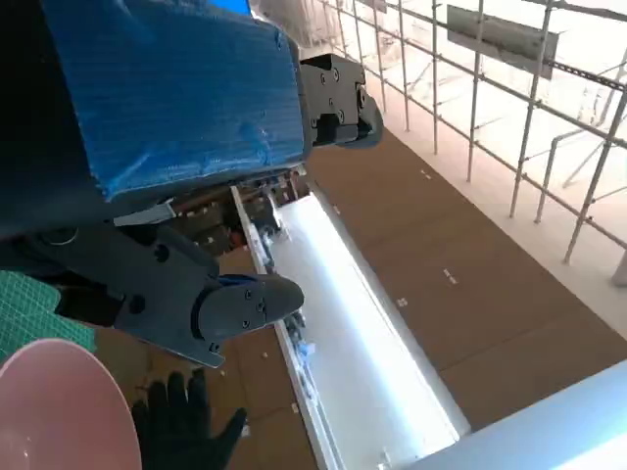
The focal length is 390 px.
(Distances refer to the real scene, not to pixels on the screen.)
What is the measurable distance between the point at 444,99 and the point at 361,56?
51.03 inches

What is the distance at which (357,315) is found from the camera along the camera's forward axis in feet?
8.203

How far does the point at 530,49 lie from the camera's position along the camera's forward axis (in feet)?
8.028

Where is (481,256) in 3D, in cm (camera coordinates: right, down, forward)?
(103.5, 11.3, 234.2)

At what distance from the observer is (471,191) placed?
318.7 centimetres

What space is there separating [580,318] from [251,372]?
5.782 feet

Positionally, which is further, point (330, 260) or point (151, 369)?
point (330, 260)

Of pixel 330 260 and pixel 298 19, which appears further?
pixel 298 19

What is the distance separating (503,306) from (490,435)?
1214mm

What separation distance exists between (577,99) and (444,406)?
6.852 ft

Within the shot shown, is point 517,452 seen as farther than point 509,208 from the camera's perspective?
No

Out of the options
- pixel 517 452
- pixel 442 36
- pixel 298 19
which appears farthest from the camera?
pixel 298 19

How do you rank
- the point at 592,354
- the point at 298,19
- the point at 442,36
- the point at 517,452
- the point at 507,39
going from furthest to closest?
the point at 298,19, the point at 442,36, the point at 507,39, the point at 592,354, the point at 517,452

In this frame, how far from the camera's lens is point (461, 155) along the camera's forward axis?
11.276ft

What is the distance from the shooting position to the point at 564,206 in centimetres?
265.9

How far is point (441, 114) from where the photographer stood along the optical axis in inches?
141.52

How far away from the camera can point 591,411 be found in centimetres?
97.0

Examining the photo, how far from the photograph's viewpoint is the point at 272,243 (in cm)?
317.9

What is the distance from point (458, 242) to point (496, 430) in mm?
1596

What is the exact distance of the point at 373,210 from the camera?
2896mm

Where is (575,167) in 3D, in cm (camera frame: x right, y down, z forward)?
(182.5, -48.3, 263.7)

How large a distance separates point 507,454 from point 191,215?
282.3cm

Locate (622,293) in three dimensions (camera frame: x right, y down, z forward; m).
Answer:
(1.844, 0.331, 2.259)
